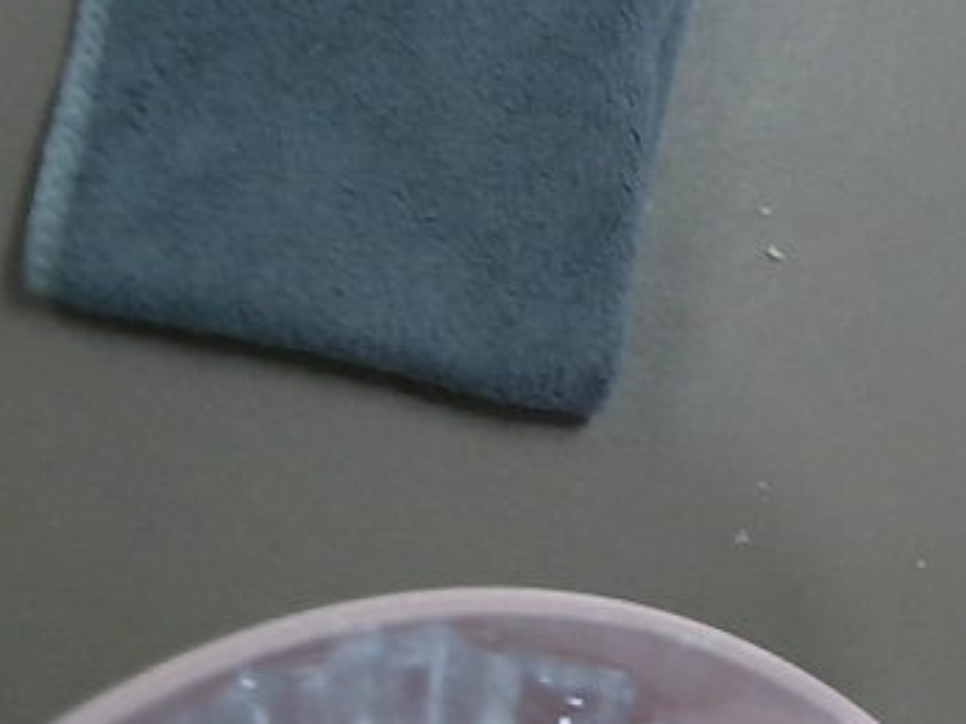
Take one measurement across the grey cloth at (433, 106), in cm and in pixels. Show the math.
True size ≈ 12.2 cm
Endpoints: (78, 27), (652, 155)
Apparent size = √((652 − 78)² + (155 − 27)²) = 588 px
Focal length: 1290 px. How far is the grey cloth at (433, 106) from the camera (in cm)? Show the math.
Depth = focal length × true size / apparent size = 1290 × 12.2 / 588 = 26.8 cm
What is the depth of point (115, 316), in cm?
26.2
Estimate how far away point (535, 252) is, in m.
0.279
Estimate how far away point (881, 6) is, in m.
0.330
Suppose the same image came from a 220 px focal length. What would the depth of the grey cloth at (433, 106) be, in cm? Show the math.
Depth = focal length × true size / apparent size = 220 × 12.2 / 588 = 4.6 cm
